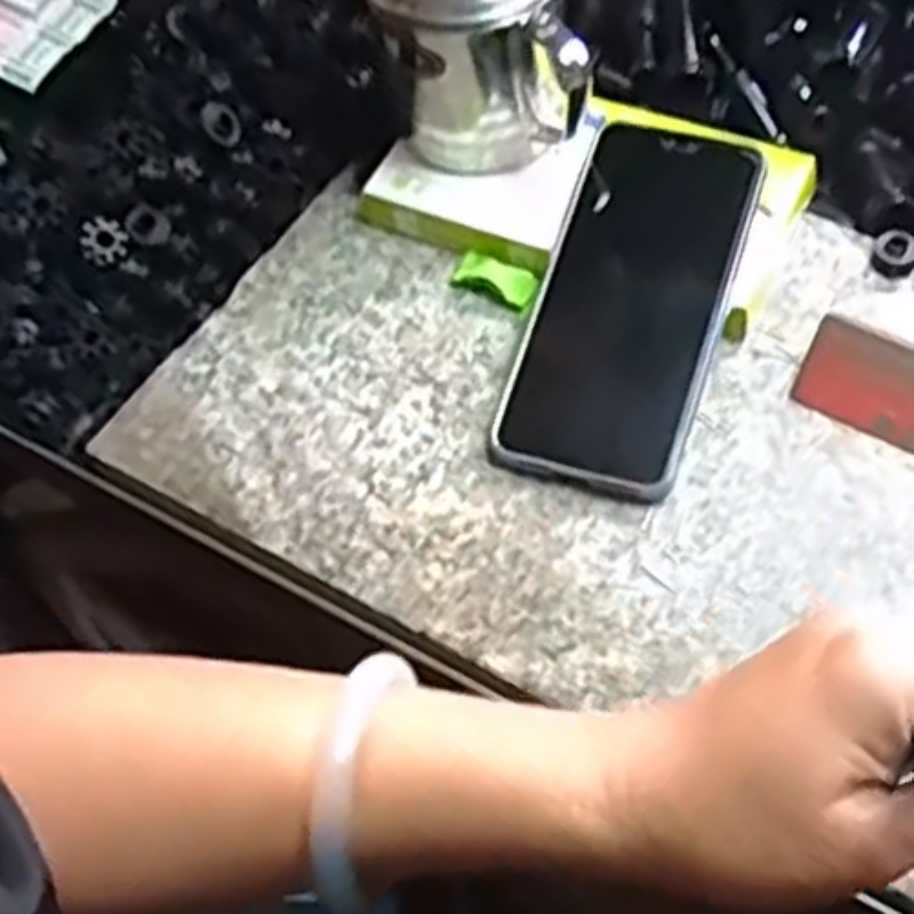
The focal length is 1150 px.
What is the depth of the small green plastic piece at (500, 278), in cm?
49.0
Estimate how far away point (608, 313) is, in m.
0.46
